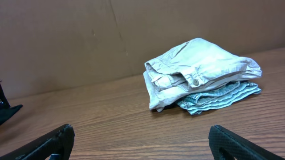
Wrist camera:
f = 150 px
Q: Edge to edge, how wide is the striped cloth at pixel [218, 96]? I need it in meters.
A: 0.047m.
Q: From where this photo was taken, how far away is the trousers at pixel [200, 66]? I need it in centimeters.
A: 36.2cm.
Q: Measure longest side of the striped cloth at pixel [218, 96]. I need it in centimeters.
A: 19.6cm.
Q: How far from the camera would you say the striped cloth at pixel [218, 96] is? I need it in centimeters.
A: 35.2cm.
